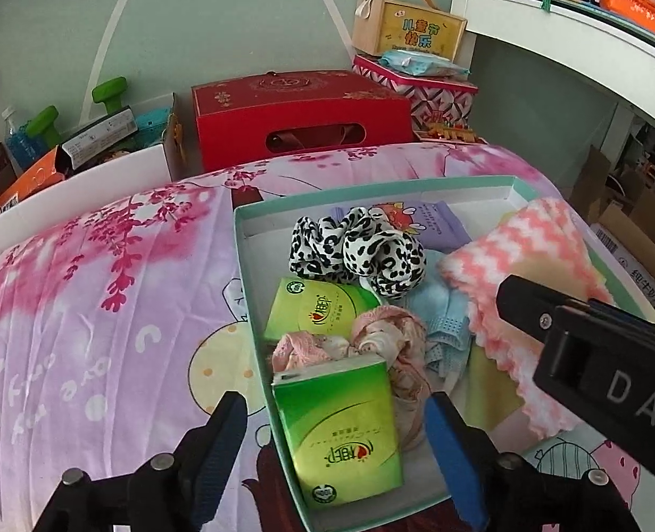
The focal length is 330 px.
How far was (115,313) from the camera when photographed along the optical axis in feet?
0.688

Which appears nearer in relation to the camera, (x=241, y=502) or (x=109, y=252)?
(x=241, y=502)

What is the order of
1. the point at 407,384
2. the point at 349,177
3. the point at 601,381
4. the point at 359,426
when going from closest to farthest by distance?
the point at 601,381 < the point at 359,426 < the point at 407,384 < the point at 349,177

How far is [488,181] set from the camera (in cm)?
30.9

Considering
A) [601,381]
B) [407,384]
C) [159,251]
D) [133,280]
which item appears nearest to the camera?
[601,381]

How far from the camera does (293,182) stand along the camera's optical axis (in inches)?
12.89

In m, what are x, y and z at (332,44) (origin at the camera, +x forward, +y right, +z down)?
(0.597, 0.008, -0.487)

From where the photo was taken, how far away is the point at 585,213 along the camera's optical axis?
1208mm

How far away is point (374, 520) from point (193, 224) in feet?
0.882

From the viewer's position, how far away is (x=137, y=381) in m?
0.173

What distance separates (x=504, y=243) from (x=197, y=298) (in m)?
0.206

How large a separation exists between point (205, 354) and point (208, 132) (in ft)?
1.058

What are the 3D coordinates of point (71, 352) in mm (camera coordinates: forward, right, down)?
(183, -193, 56)

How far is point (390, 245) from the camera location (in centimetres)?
17.6

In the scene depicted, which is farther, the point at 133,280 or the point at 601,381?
the point at 133,280

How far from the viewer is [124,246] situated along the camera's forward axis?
26.2 cm

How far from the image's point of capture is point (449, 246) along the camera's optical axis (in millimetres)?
236

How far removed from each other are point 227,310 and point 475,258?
0.164 m

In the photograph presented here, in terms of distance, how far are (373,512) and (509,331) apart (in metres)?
0.124

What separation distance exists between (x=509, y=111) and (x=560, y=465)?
1.078m

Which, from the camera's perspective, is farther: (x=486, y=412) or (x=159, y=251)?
(x=159, y=251)

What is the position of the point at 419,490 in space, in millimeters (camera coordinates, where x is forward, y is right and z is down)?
(134, 47, 113)

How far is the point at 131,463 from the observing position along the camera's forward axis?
134mm
